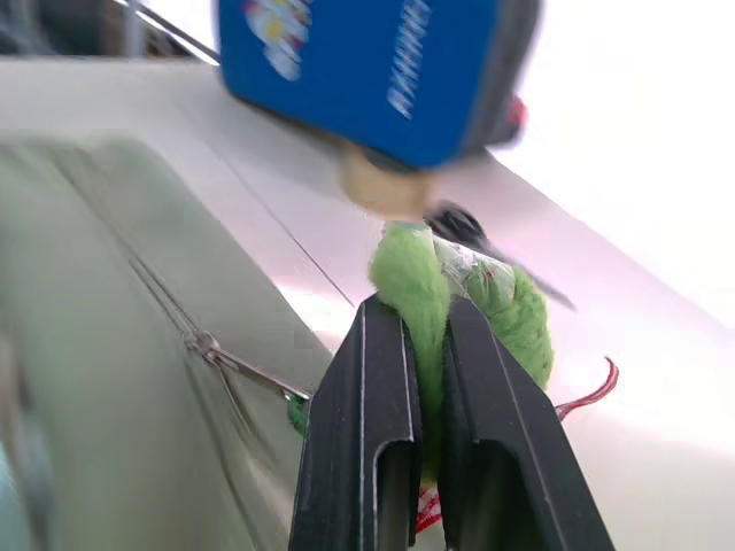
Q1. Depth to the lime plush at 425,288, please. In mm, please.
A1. The camera is 75 millimetres from the lime plush at 425,288.

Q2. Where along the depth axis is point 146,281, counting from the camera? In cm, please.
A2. 27.9 centimetres or so.

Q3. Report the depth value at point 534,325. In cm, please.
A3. The depth is 11.0 centimetres.

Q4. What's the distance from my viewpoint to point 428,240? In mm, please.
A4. It's 84 millimetres away.

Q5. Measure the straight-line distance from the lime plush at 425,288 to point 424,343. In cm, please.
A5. It's about 1.0 centimetres.

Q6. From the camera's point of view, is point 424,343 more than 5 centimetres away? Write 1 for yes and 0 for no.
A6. 1

